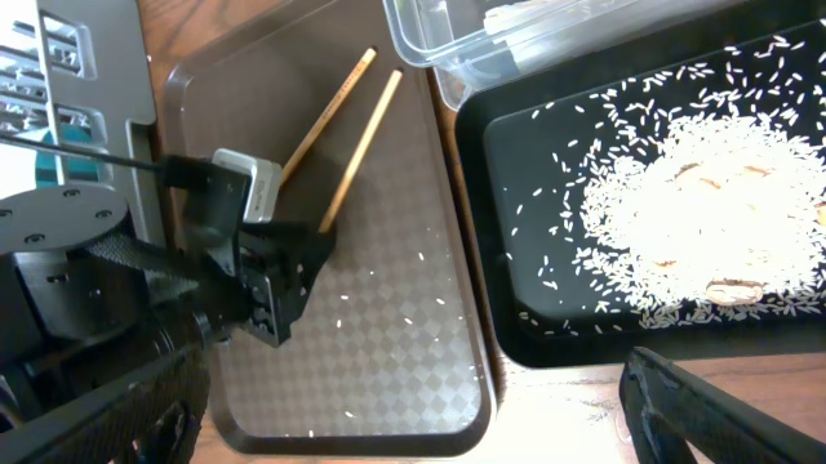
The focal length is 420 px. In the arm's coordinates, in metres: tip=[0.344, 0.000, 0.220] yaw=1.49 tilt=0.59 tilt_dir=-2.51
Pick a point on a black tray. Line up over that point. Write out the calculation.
Black tray: pixel (772, 335)
Going straight down, the gripper lands at: (538, 280)
Gap right in the image ≈ 0.134 m
Gap up in the image ≈ -0.025 m
Image right, in the arm's axes = (cos(yaw), sin(yaw)) = (cos(1.49), sin(1.49)) = (0.081, 0.997)
Image up, in the arm's axes = (-sin(yaw), cos(yaw)) = (-0.997, 0.081)
Move = gap right * image right + gap up * image up = 0.134 * (0.081, 0.997) + (-0.025) * (-0.997, 0.081) = (0.036, 0.132) m
Goal = tip + move = (0.344, 0.000) + (0.036, 0.132) = (0.380, 0.132) m
Distance to move = sqrt(0.036^2 + 0.132^2) = 0.137 m
Lined up before moving (within 0.02 m)? 0.137 >= 0.02, so no
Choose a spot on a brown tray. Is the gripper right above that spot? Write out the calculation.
Brown tray: pixel (391, 371)
Going straight down, the gripper lands at: (538, 280)
Gap right in the image ≈ -0.119 m
Gap up in the image ≈ -0.083 m
Image right, in the arm's axes = (cos(yaw), sin(yaw)) = (cos(1.49), sin(1.49)) = (0.081, 0.997)
Image up, in the arm's axes = (-sin(yaw), cos(yaw)) = (-0.997, 0.081)
Move = gap right * image right + gap up * image up = -0.119 * (0.081, 0.997) + (-0.083) * (-0.997, 0.081) = (0.073, -0.125) m
Goal = tip + move = (0.344, 0.000) + (0.073, -0.125) = (0.417, -0.125) m
Distance to move = sqrt(0.073^2 + (-0.125)^2) = 0.145 m
Lined up (within 0.02 m)? 0.145 >= 0.02, so no
